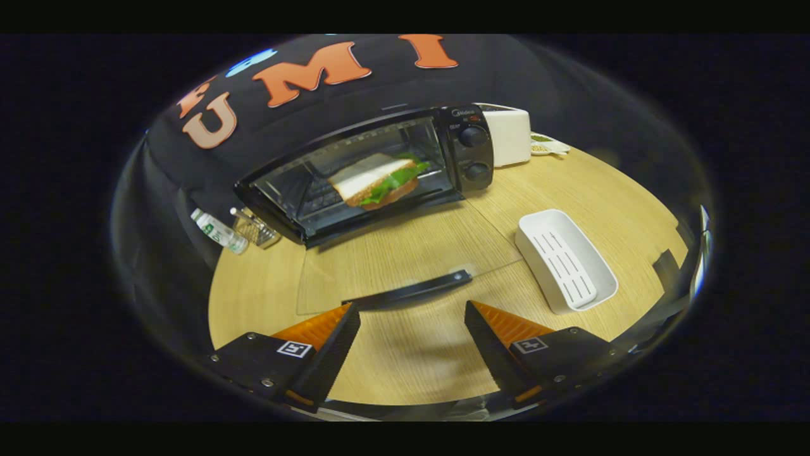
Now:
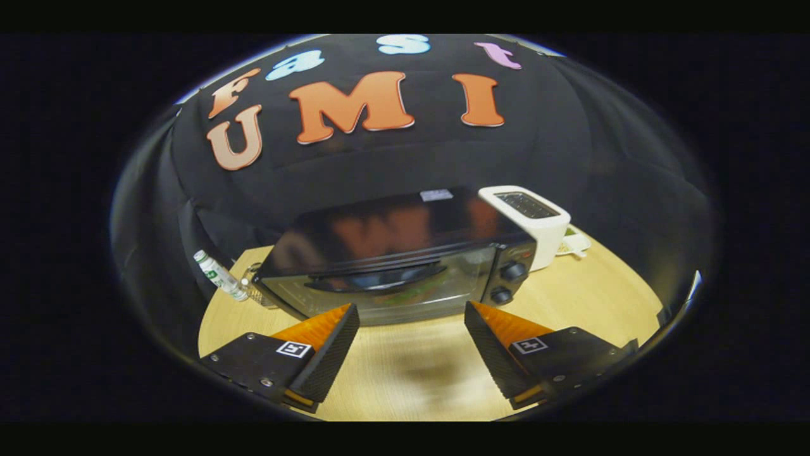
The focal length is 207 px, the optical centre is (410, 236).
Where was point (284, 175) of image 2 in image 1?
[260, 129]
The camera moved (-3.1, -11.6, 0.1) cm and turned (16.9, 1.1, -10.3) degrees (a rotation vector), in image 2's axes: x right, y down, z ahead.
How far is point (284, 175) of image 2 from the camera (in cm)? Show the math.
Match in image 1: (260, 129)
Lens distortion: too large to triangulate
Estimated depth ≈ 57.6 cm
